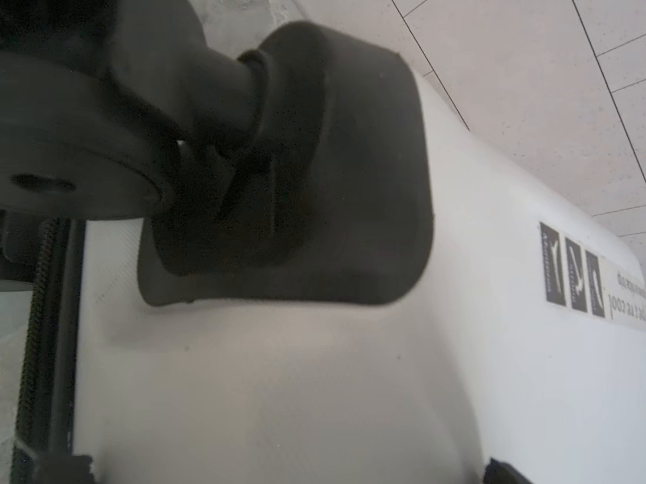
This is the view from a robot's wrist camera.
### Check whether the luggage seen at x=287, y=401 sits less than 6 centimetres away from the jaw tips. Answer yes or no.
yes

